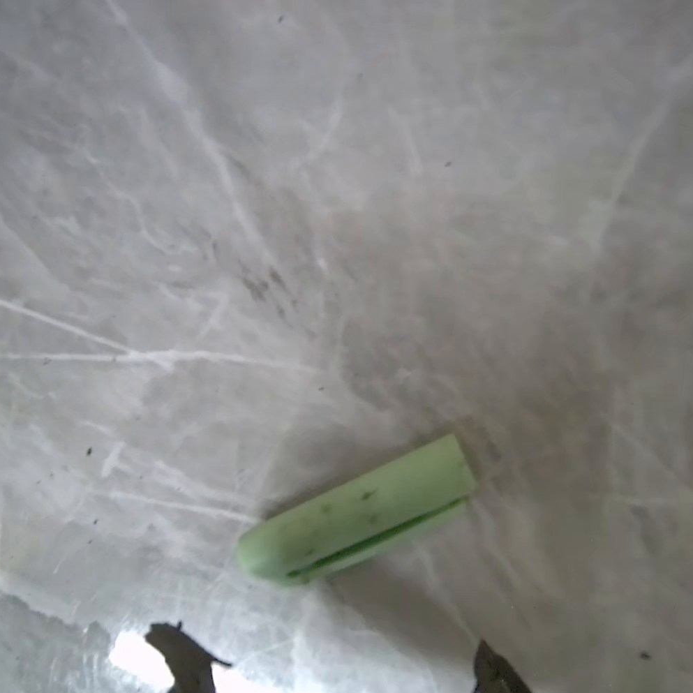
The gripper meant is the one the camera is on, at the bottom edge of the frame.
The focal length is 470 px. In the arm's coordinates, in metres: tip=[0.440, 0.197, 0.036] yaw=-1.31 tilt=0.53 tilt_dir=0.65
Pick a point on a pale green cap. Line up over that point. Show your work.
Pale green cap: at (358, 508)
Spot straight below the gripper: (357, 633)
Gap right in the image ≈ 0.001 m
Gap up in the image ≈ 0.030 m
Image right, in the arm's axes = (cos(yaw), sin(yaw)) = (cos(-1.31), sin(-1.31)) = (0.258, -0.966)
Image up, in the arm's axes = (-sin(yaw), cos(yaw)) = (0.966, 0.258)
Move = gap right × image right + gap up × image up = 0.001 × (0.258, -0.966) + 0.030 × (0.966, 0.258) = (0.029, 0.007) m
Goal = tip + move = (0.440, 0.197) + (0.029, 0.007) = (0.469, 0.204) m
Length of the move = √(0.029² + 0.007²) = 0.030 m
Already lined up (within 0.02 m)? 0.030 ≥ 0.02, so no
